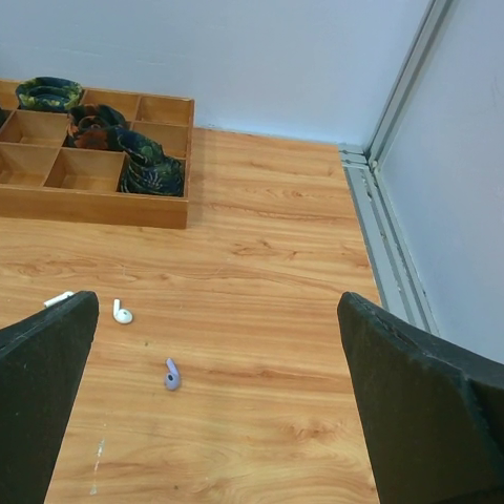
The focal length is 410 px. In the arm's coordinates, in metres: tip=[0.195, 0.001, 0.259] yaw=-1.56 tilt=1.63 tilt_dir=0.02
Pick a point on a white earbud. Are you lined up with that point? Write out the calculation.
White earbud: pixel (124, 317)
Spot straight below the gripper: (182, 488)
Error right in the picture ≈ -0.074 m
Error up in the picture ≈ 0.155 m
Picture right, in the arm's axes = (cos(yaw), sin(yaw)) = (cos(-1.56), sin(-1.56)) = (0.011, -1.000)
Picture up, in the arm's axes = (-sin(yaw), cos(yaw)) = (1.000, 0.011)
Move = error right × picture right + error up × picture up = -0.074 × (0.011, -1.000) + 0.155 × (1.000, 0.011) = (0.154, 0.076) m
New position = tip + move = (0.195, 0.001) + (0.154, 0.076) = (0.349, 0.077) m
Distance to move = √(0.154² + 0.076²) = 0.172 m
Lined up (within 0.02 m)? 0.172 ≥ 0.02, so no
